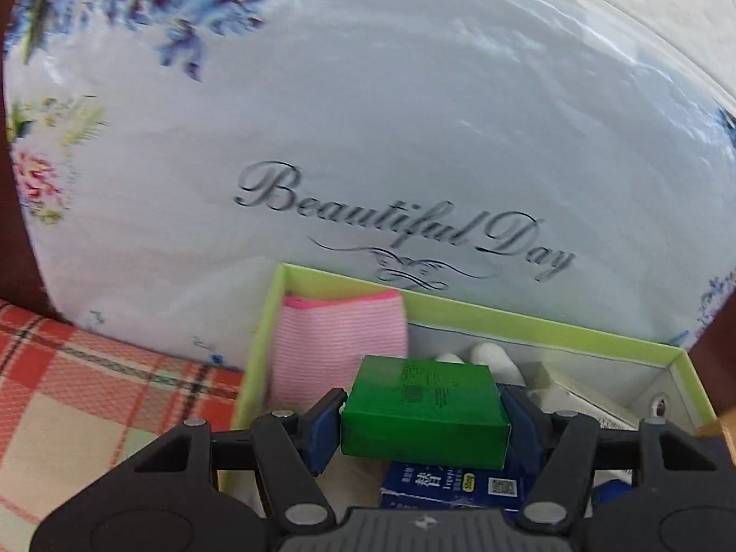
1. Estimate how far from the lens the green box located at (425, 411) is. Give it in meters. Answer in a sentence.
Looking through the camera, the green box located at (425, 411) is about 0.126 meters away.
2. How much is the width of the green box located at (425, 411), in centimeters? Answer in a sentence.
A grasp on the green box located at (425, 411) requires a jaw opening of about 5.3 centimeters.
